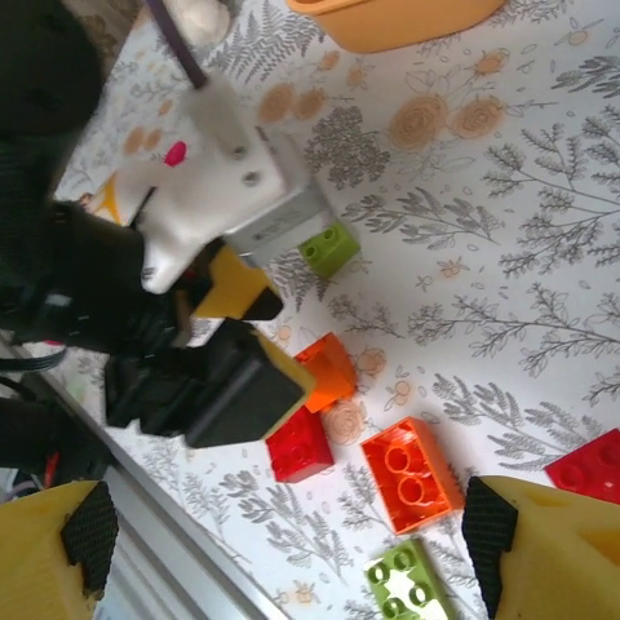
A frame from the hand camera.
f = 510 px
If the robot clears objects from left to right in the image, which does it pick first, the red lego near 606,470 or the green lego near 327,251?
the green lego
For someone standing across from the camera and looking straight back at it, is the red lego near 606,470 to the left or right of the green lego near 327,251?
left
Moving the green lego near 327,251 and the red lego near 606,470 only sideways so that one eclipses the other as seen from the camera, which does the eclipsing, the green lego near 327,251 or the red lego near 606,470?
the red lego
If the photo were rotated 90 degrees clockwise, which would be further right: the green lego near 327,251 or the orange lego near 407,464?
the green lego
